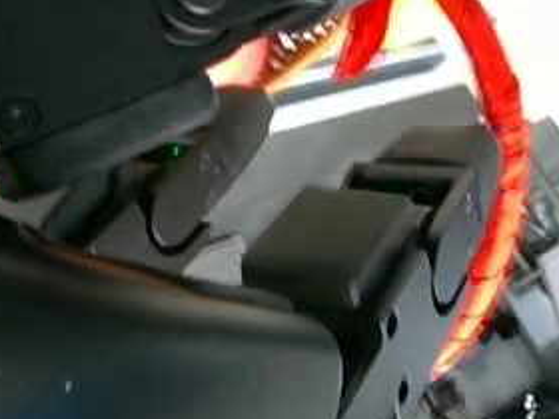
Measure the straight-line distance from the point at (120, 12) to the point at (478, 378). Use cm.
about 518.2 cm

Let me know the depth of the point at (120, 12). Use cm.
about 8.0 cm

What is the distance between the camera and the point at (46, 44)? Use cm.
about 7.7 cm

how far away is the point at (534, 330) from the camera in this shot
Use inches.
about 186.5 in

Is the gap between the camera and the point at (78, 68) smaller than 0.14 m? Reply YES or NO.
YES

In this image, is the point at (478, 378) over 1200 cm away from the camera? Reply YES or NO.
NO

